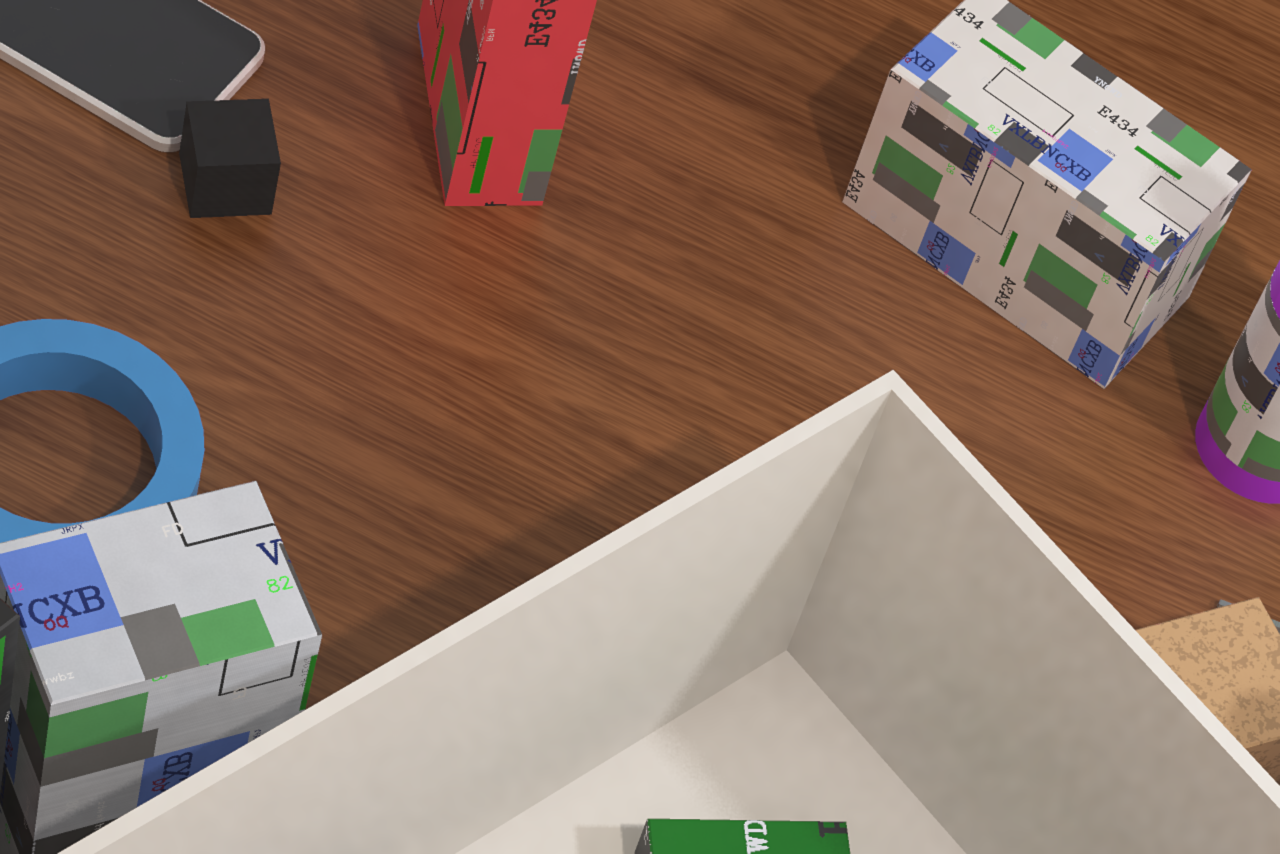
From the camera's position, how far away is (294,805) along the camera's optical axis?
4.181ft

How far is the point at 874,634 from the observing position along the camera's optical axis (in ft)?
4.70

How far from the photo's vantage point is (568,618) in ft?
4.30

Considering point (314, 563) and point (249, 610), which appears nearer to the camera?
point (249, 610)

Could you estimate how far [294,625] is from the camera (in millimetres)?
1271

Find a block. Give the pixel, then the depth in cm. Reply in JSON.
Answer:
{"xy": [229, 158], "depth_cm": 153.4}

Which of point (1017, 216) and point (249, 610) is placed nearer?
point (249, 610)

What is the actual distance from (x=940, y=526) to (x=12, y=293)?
38.2 cm

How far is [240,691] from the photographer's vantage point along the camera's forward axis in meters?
1.28

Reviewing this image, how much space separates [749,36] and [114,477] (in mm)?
352

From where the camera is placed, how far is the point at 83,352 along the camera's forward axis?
148.0cm

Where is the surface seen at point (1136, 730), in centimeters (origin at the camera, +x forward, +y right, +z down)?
(132.9, 16.5, 10.1)

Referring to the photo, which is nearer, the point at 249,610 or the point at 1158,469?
the point at 249,610

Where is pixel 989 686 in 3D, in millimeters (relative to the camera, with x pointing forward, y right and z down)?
(1388, 121, 90)

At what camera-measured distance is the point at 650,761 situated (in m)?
1.45

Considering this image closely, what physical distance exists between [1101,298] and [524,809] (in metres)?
0.32

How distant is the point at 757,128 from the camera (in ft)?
5.37

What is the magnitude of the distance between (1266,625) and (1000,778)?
0.414 feet
